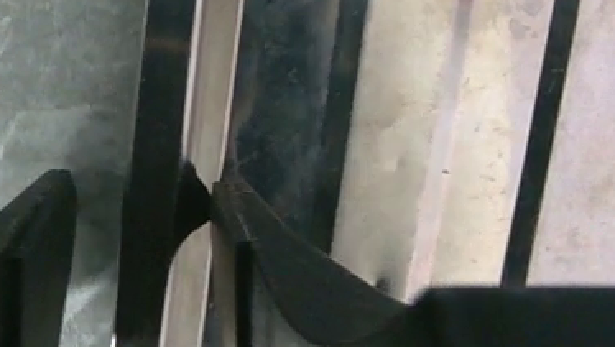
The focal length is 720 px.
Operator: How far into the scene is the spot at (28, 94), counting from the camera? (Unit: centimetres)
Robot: 14.0 centimetres
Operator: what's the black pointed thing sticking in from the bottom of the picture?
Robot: looks like part of the gripper
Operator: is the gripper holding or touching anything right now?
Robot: its dark tips seem to be at a narrow pale strip, but it's hard to tell if they're actually gripping it.
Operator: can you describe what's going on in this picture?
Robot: it's a close, slightly blurry view of dark gripper parts over some shiny, metallic-looking surfaces. long light and dark strips run up and down the frame at a slight slant, with a grayish surface on the left and paler, cream and pinkish panels on the right.
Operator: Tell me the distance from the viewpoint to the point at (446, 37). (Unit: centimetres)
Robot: 15.4 centimetres
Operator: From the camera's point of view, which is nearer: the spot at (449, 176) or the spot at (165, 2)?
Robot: the spot at (165, 2)
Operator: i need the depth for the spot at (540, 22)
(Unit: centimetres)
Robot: 15.7 centimetres
